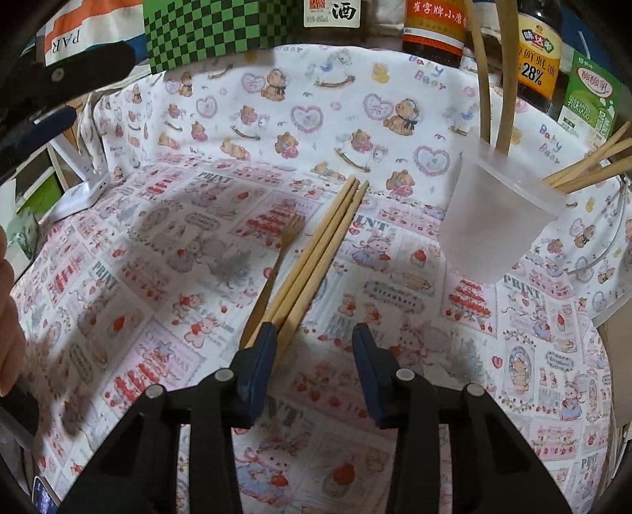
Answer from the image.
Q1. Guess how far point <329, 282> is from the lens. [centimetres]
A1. 17 centimetres

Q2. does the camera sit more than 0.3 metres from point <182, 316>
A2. no

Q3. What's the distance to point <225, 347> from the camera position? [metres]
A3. 0.13 metres

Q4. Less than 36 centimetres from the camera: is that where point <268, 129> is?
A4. yes

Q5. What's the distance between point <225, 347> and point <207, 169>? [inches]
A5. 9 inches

